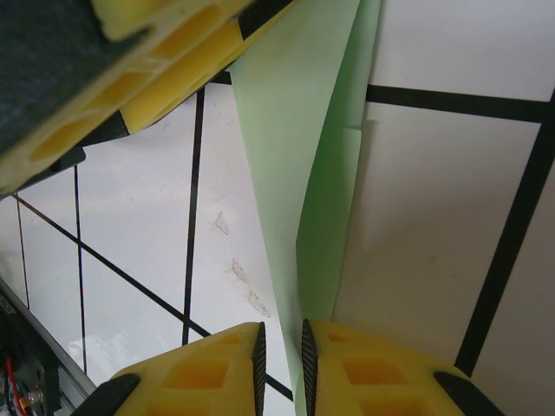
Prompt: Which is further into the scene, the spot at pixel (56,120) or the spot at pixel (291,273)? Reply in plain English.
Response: That's the spot at pixel (291,273).

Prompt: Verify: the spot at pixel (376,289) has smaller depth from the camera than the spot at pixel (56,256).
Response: Yes.

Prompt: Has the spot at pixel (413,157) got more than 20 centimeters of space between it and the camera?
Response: No.

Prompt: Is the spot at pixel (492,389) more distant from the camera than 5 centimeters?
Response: Yes.

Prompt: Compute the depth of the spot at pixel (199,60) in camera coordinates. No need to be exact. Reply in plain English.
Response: Roughly 8 centimeters from the viewpoint.

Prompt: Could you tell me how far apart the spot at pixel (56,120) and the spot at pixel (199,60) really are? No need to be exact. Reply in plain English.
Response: Around 6 centimeters, point to point.

